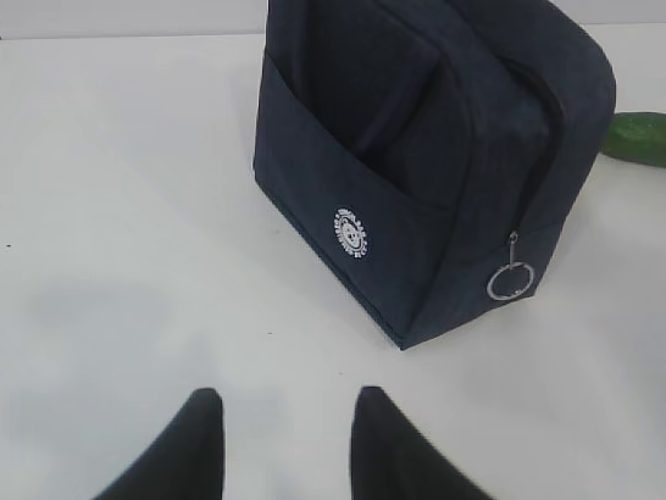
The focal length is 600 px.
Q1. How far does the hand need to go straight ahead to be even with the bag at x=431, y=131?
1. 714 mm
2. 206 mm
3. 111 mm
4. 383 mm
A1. 2

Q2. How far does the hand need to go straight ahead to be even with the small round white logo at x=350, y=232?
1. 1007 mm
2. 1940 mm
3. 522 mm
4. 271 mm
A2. 4

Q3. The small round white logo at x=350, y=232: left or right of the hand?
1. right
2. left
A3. 1

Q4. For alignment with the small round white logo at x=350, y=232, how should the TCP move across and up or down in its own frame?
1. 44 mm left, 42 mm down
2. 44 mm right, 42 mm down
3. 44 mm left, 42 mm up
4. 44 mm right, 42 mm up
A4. 2

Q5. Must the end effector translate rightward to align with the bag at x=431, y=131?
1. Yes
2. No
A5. 1

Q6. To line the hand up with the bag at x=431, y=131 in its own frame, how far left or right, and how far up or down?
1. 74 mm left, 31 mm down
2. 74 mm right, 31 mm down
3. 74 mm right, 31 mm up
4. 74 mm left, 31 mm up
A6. 3

